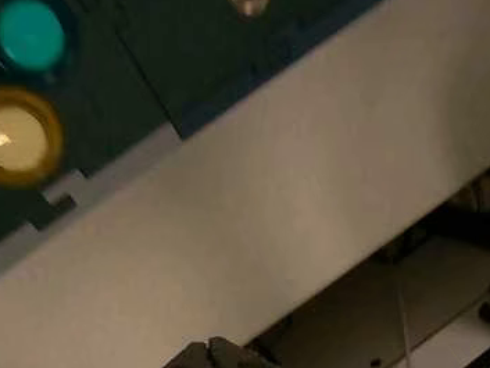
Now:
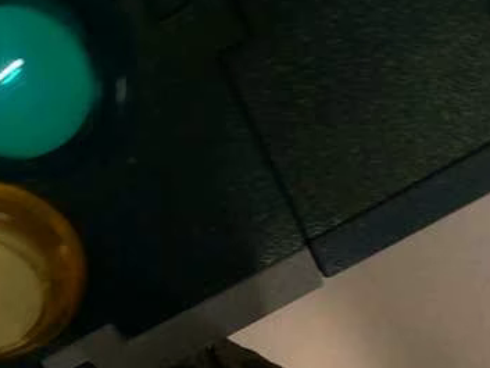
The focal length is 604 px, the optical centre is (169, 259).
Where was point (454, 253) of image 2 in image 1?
[247, 181]
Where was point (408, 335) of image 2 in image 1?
[227, 246]
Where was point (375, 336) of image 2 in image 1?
[203, 247]
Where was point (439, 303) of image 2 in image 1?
[244, 220]
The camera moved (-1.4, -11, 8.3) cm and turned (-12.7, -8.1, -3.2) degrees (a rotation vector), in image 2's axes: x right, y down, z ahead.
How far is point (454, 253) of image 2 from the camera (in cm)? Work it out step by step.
Same point in image 1: (247, 181)
Lens distortion: small
Corrected for the turn = (247, 181) rotated by (12.7, 8.1, 3.2) degrees = (352, 41)
Parallax in y = 41 - 253 = -212 px
Pixels from centre = 41 - 259 = -218 px
Depth = (focal length * move down - pixels from centre * move ahead) / parallax = (604 * (-11) - (-218) * 8.3) / (-212) = (-6644 - (-1809.4)) / (-212) = -4834.6 / (-212) = 22.8 cm
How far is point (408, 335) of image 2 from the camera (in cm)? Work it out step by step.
Same point in image 1: (227, 246)
Lens distortion: small
Corrected for the turn = (227, 246) rotated by (12.7, 8.1, 3.2) degrees = (323, 113)
Parallax in y = 113 - 335 = -222 px
Pixels from centre = 113 - 259 = -146 px
Depth = (focal length * move down - pixels from centre * move ahead) / parallax = (604 * (-11) - (-146) * 8.3) / (-222) = (-6644 - (-1211.8)) / (-222) = -5432.2 / (-222) = 24.5 cm
